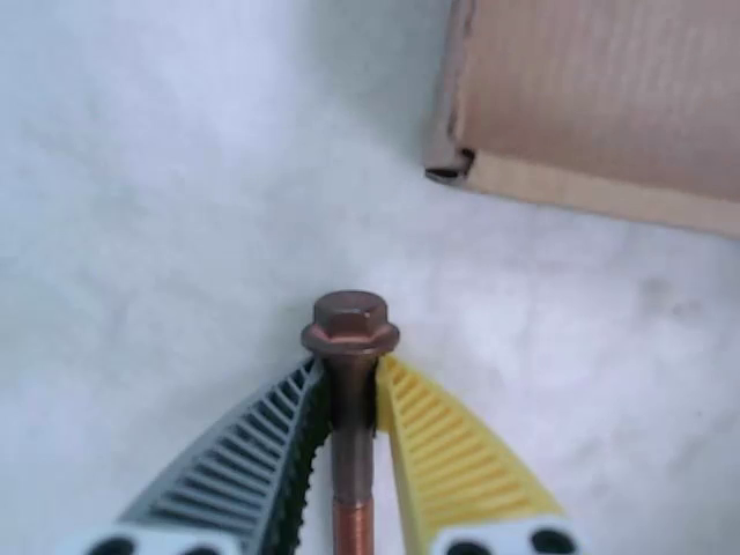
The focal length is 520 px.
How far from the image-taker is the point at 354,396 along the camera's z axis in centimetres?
11.5

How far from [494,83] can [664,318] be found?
0.073 metres

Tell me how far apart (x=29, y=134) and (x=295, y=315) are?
0.232 ft

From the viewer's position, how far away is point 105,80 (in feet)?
0.378

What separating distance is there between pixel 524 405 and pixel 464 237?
4.6 centimetres

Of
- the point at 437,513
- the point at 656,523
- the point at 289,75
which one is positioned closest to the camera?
the point at 437,513

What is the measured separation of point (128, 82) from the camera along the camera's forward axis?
11.6 cm

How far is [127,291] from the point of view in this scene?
0.122m

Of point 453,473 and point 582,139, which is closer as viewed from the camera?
point 453,473

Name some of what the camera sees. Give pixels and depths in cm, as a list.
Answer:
- bolt [350,328]: 11.2 cm

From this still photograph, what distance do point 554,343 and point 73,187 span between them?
0.120 meters

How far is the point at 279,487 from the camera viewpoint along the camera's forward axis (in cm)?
8.3

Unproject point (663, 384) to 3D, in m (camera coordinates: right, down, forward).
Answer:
(0.076, 0.027, 0.137)

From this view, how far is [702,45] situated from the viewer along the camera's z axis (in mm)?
123

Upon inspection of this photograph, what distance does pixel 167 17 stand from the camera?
0.114m

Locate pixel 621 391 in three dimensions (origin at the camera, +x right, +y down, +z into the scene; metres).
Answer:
(0.065, 0.029, 0.136)

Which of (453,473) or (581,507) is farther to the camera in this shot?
(581,507)

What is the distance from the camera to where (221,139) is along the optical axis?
0.119 metres
